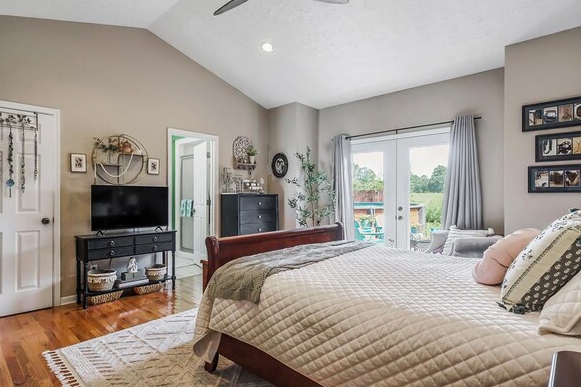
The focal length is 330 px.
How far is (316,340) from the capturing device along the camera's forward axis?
5.22 feet

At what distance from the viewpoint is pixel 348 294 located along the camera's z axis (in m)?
1.62

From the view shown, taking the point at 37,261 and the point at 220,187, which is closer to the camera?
the point at 37,261

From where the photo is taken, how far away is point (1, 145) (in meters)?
3.30

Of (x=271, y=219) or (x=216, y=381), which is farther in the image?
(x=271, y=219)

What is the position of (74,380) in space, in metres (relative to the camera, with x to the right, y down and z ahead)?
(-1.41, 1.22, 2.09)

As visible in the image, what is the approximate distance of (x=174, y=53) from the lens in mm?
4685

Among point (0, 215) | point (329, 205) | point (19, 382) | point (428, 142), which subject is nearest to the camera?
point (19, 382)

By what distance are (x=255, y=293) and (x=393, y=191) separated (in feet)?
11.7

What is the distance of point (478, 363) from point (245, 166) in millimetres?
4658

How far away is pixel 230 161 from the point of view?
537 centimetres

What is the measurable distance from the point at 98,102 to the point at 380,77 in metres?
3.62

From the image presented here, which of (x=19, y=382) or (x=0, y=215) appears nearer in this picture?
(x=19, y=382)

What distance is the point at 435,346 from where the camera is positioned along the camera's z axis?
1278 millimetres

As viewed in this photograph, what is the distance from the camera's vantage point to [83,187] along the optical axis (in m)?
3.83

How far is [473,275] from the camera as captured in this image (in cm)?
195

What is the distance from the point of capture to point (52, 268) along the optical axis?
3.58 m

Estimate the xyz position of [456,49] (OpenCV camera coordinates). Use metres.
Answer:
(1.85, -1.60, 3.74)

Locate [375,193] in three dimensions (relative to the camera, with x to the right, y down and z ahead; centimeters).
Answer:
(132, 0, 513)

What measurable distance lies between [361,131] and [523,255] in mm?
3861

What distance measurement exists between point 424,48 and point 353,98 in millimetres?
1507

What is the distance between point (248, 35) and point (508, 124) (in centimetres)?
315

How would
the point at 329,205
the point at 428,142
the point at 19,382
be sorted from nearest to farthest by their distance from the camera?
the point at 19,382
the point at 428,142
the point at 329,205
